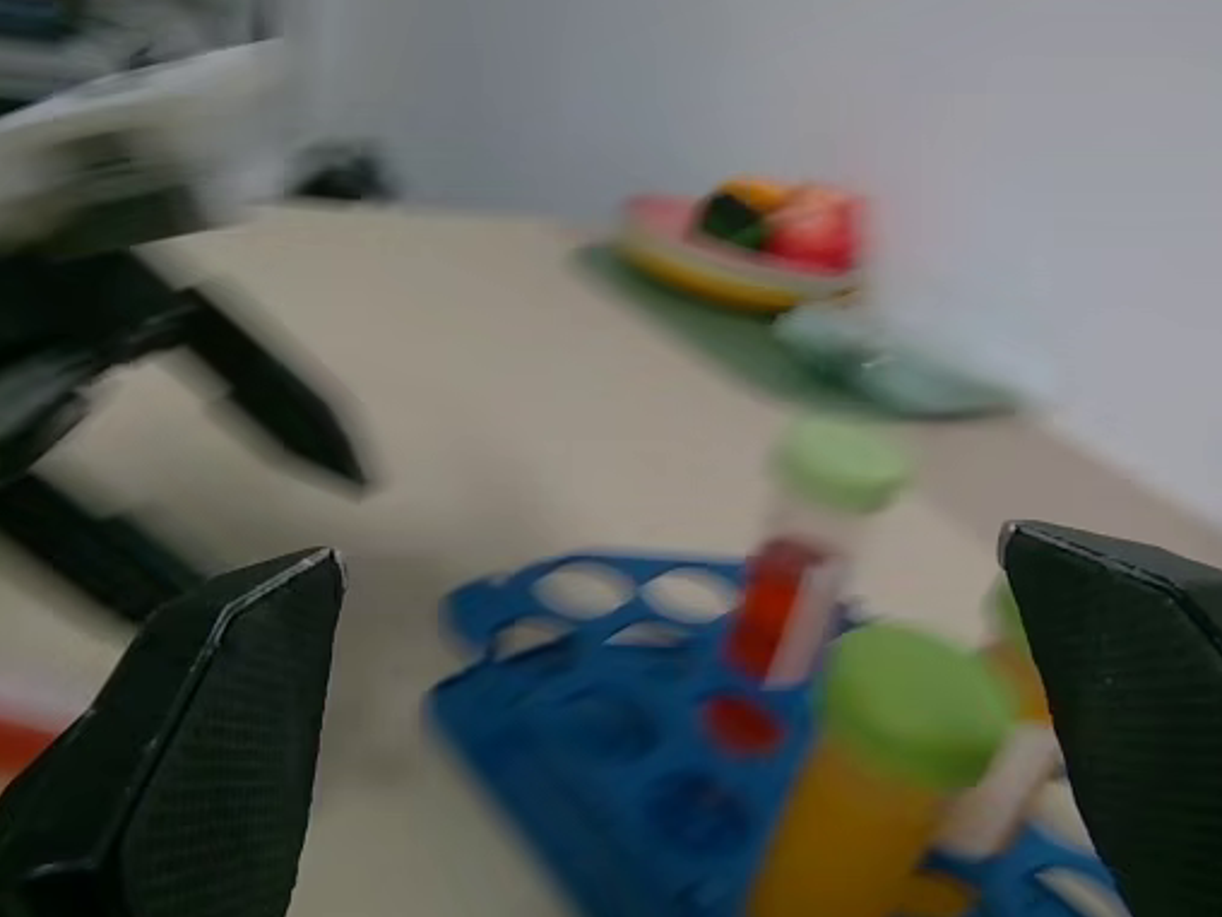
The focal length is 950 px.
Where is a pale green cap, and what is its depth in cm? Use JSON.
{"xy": [905, 696], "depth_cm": 16.5}
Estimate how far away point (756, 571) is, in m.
0.271
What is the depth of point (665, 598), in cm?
33.0
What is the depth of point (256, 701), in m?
0.077
